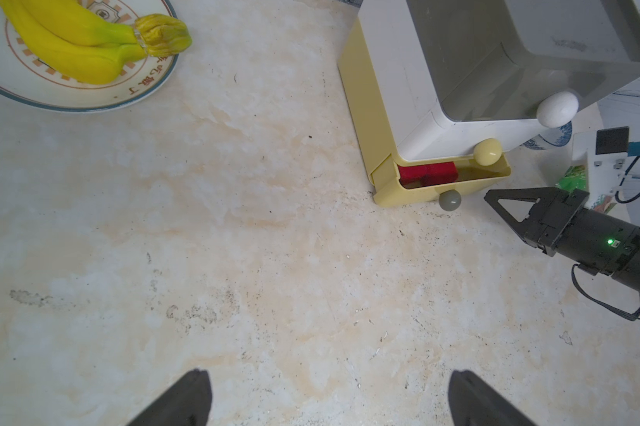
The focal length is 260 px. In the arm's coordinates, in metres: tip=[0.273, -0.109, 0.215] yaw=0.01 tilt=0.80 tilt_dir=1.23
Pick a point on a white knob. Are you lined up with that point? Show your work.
White knob: at (559, 106)
Spot straight below the gripper: (257, 330)
Gap right in the image ~ 0.229 m
Gap up in the image ~ 0.183 m
Image right, in the arm's axes = (cos(yaw), sin(yaw)) = (cos(0.01), sin(0.01)) = (1.000, 0.010)
Image up, in the arm's axes = (-sin(yaw), cos(yaw)) = (-0.010, 1.000)
Move = gap right * image right + gap up * image up = 0.229 * (1.000, 0.010) + 0.183 * (-0.010, 1.000) = (0.227, 0.185) m
Target = tip + move = (0.273, -0.109) + (0.227, 0.185) = (0.500, 0.076) m
Distance to move = sqrt(0.227**2 + 0.185**2) = 0.293 m
Lined up (within 0.02 m)? 0.293 >= 0.02, so no
